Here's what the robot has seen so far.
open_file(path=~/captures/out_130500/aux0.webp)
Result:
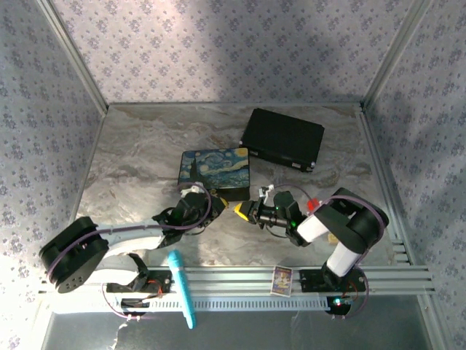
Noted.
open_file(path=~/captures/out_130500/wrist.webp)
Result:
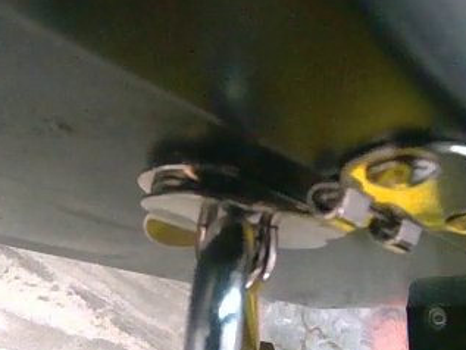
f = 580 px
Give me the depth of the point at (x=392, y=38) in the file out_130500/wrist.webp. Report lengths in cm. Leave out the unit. 4.4
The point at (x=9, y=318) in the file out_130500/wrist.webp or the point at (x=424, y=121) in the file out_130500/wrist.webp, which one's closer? point at (x=424, y=121) in the file out_130500/wrist.webp
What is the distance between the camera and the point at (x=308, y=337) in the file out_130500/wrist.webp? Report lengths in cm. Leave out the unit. 25.7
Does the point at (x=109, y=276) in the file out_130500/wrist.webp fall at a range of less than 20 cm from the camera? yep
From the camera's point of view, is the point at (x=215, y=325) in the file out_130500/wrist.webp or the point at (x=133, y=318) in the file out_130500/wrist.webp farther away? point at (x=133, y=318) in the file out_130500/wrist.webp
